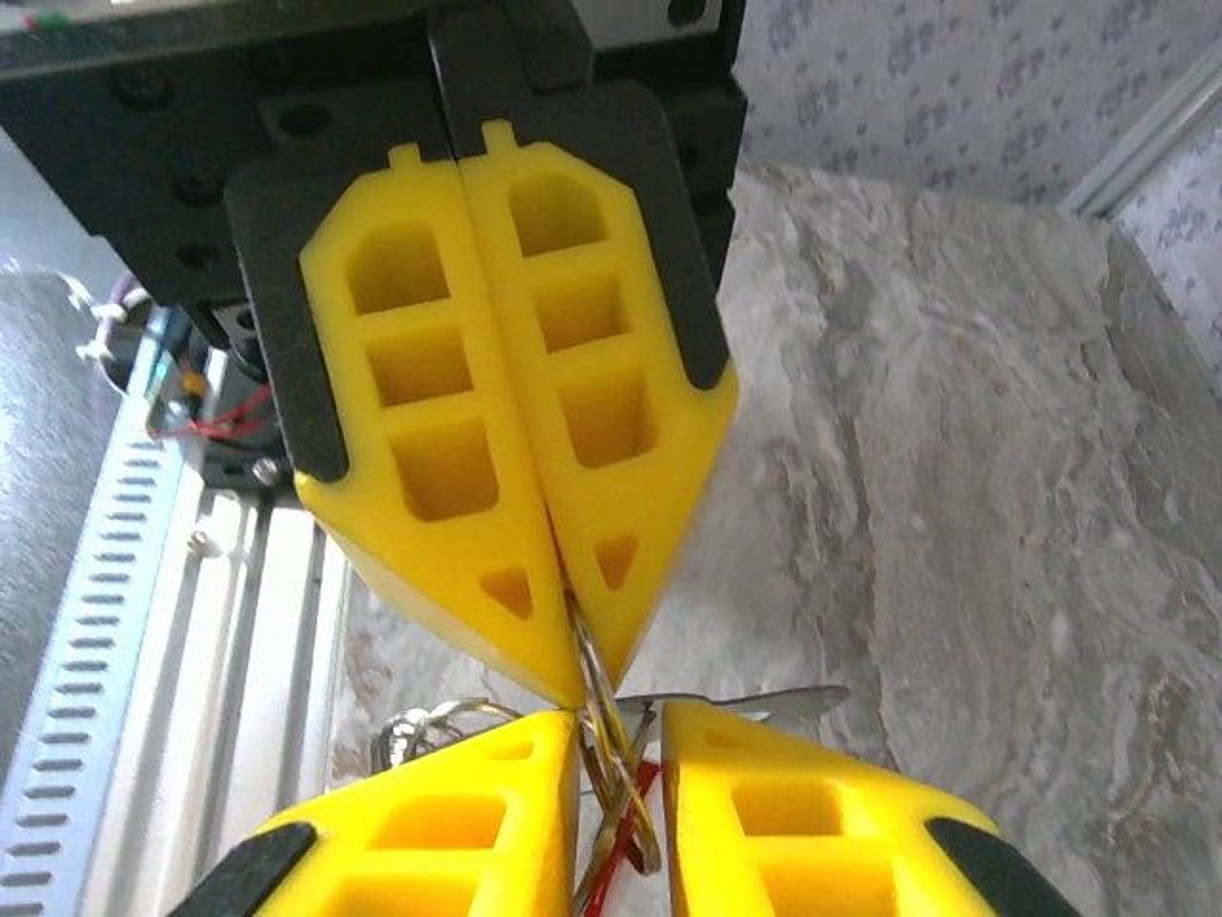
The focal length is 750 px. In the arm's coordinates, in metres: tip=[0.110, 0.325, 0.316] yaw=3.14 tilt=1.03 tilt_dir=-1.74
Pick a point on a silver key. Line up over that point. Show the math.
Silver key: at (613, 751)
Where the gripper would land: (621, 741)
Gap right in the picture ≈ -0.003 m
Gap up in the picture ≈ -0.002 m
Picture right, in the arm's axes = (cos(yaw), sin(yaw)) = (cos(3.14), sin(3.14)) = (-1.000, 0.002)
Picture up, in the arm's axes = (-sin(yaw), cos(yaw)) = (-0.002, -1.000)
Move = gap right × picture right + gap up × picture up = -0.003 × (-1.000, 0.002) + (-0.002) × (-0.002, -1.000) = (0.003, 0.002) m
Goal = tip + move = (0.110, 0.325) + (0.003, 0.002) = (0.113, 0.327) m
Length of the move = √(0.003² + 0.002²) = 0.004 m
Lined up already (within 0.02 m)? 0.004 < 0.02, so yes
